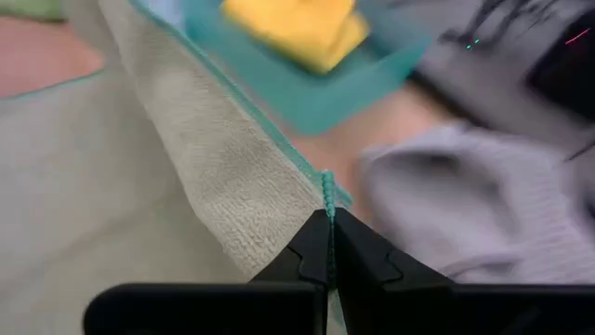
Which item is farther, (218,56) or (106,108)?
(218,56)

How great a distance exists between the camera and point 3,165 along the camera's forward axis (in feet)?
0.748

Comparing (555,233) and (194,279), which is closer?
(194,279)

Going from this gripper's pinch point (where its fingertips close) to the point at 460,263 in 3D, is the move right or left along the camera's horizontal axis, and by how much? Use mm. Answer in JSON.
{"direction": "right", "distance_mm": 93}

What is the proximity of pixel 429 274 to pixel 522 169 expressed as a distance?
23.7cm

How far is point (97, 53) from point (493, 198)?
0.409 m

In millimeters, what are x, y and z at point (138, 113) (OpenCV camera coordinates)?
(-150, -50, 278)

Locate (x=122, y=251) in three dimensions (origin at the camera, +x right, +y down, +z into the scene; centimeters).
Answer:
(-11.9, 5.6, 20.1)

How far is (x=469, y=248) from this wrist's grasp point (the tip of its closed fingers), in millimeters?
139

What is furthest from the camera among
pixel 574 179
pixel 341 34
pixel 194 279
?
pixel 341 34

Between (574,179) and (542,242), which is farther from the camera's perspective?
(574,179)

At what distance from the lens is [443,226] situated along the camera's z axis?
208 mm

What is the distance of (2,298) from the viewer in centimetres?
17.7

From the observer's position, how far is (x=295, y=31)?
0.327 metres

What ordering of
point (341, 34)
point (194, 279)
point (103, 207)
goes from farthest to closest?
point (341, 34)
point (103, 207)
point (194, 279)

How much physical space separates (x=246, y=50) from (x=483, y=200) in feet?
0.860

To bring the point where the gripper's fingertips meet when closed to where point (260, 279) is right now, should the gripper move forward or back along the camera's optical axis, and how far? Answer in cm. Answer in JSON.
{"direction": "back", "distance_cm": 5.0}

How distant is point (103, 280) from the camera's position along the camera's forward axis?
0.621 feet

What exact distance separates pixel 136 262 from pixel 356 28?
31.5cm

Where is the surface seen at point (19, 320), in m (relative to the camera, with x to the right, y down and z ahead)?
(-0.160, 0.087, 0.171)

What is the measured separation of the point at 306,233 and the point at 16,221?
0.230 metres

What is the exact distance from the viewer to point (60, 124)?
259 millimetres

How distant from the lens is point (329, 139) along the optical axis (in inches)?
11.52

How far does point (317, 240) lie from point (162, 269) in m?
0.161

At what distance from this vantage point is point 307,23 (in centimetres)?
32.5

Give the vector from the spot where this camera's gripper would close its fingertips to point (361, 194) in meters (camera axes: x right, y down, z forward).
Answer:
(0.042, 0.003, 0.148)

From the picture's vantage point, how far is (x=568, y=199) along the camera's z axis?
0.243 meters
